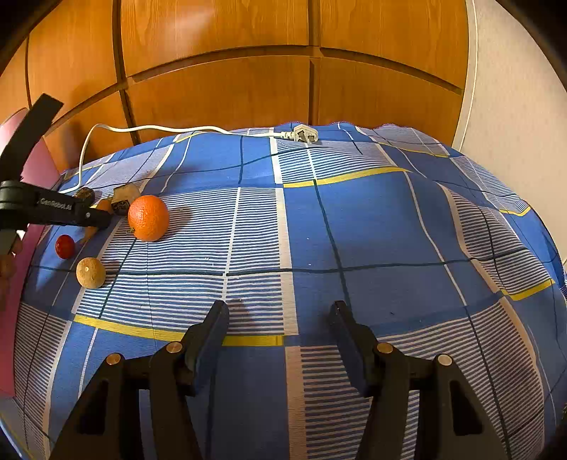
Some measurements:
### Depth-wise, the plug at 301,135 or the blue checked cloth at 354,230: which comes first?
blue checked cloth

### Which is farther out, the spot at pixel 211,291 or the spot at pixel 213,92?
spot at pixel 213,92

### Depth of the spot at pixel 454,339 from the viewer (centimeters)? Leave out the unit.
9.9

